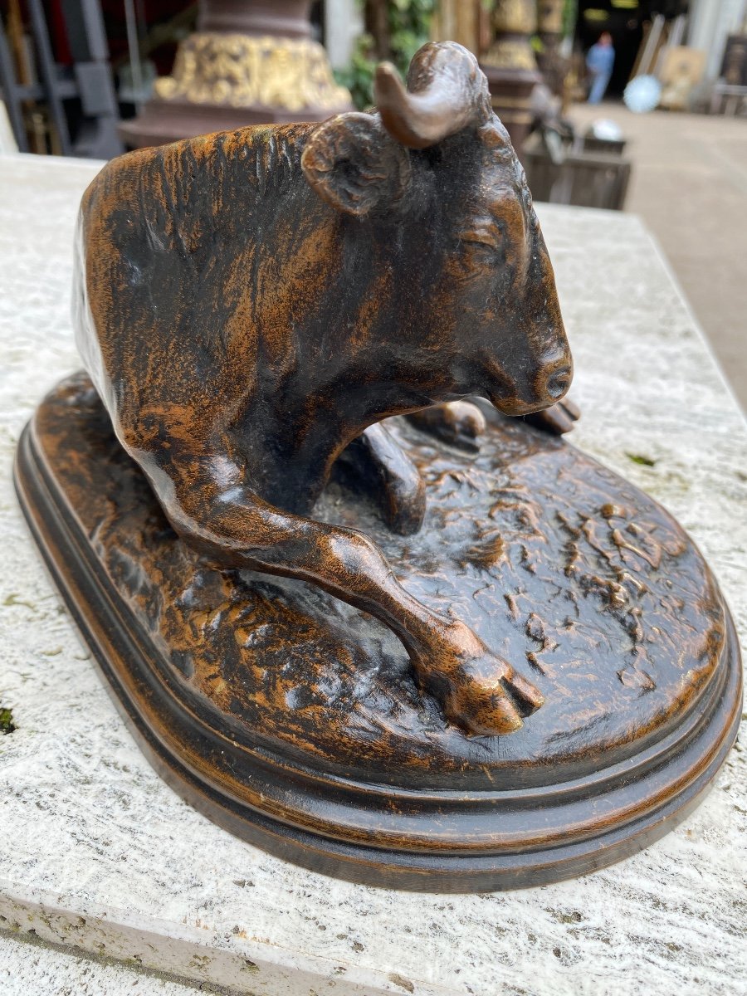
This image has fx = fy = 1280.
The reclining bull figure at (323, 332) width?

The reclining bull figure at (323, 332): about 4.6 inches.

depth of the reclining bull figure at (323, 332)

It's about 12.2 inches away.

